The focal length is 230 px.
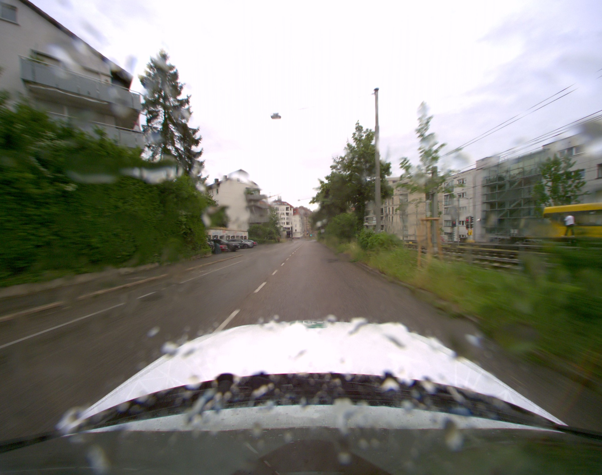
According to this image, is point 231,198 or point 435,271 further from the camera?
point 231,198

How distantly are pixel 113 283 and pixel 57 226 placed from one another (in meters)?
2.52

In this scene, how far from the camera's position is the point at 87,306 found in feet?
18.6

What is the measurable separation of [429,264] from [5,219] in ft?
38.3

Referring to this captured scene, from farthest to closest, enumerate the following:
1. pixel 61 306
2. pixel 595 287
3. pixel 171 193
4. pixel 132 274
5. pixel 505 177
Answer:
pixel 505 177, pixel 171 193, pixel 132 274, pixel 61 306, pixel 595 287

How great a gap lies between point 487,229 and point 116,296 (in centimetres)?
4729

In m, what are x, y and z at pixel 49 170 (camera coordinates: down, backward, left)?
(-2.39, -8.31, 9.43)

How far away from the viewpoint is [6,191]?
20.8 ft

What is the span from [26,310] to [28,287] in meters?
2.30

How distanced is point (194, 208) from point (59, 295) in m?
11.7

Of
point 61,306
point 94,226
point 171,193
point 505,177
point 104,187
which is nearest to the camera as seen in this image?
point 61,306

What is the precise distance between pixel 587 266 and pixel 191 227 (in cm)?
1783

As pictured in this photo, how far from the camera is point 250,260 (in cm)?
1577

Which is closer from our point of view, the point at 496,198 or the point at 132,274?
the point at 132,274

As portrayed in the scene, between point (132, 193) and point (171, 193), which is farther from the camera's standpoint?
point (171, 193)

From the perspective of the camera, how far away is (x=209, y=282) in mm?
8153

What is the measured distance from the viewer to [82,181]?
8.47m

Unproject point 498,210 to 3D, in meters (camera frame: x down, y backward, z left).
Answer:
(-3.94, -35.03, -30.11)

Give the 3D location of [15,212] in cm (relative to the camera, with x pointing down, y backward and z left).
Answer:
(-69, -652, 839)

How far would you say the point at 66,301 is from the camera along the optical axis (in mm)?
5939

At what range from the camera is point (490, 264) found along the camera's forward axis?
533 centimetres

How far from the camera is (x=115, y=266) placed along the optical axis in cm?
970

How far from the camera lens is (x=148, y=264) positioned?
11.7 metres
